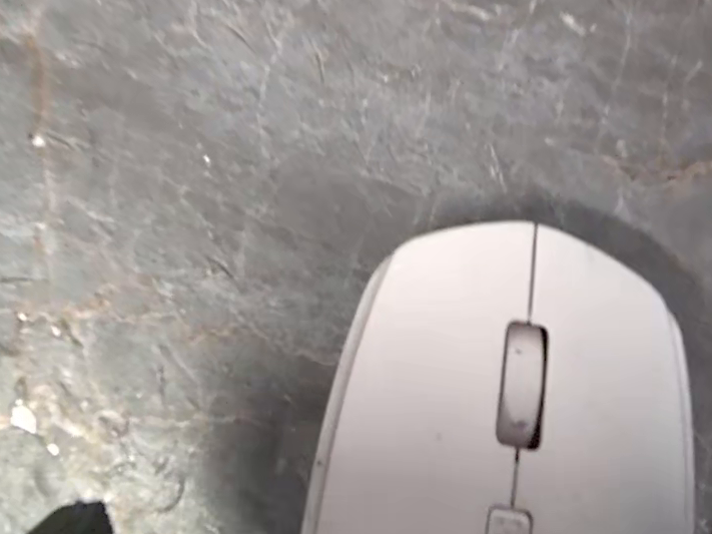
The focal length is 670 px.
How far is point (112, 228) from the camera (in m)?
0.129
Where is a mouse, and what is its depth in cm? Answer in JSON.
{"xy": [498, 524], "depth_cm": 9.5}
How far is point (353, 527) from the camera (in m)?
0.098
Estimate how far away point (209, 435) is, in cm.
12.5
